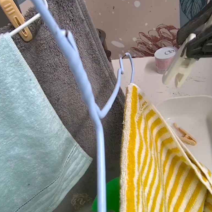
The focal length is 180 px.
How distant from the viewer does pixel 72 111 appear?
0.30 m

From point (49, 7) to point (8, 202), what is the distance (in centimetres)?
27.4

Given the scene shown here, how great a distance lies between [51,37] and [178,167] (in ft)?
0.79

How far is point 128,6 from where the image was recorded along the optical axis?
759 millimetres

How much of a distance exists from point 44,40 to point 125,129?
0.16m

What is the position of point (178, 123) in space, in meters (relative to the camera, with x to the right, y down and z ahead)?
(0.199, 0.047, 0.514)

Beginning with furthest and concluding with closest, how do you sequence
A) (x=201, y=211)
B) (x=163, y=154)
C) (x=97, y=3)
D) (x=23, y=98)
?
(x=97, y=3), (x=201, y=211), (x=163, y=154), (x=23, y=98)

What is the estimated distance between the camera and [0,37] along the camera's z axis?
0.629 feet

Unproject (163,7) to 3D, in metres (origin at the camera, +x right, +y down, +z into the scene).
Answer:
(0.216, -0.345, 0.713)

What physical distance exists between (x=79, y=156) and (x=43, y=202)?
0.10 meters

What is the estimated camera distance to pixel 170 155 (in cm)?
25.8

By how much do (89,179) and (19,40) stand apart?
0.936 ft

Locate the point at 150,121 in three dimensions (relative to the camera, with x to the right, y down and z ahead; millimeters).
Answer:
(52, 17, 219)

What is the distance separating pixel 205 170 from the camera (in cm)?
26.1

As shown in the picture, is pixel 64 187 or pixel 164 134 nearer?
pixel 164 134

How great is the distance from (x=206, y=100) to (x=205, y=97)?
0.037 feet

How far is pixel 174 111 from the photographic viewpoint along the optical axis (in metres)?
0.52

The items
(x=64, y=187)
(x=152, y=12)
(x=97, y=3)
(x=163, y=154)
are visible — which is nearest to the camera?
(x=163, y=154)

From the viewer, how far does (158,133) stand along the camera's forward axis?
0.765 ft

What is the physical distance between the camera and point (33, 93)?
229mm

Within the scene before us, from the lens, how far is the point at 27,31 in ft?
0.78

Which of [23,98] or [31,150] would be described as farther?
[31,150]

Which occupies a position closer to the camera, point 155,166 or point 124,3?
point 155,166
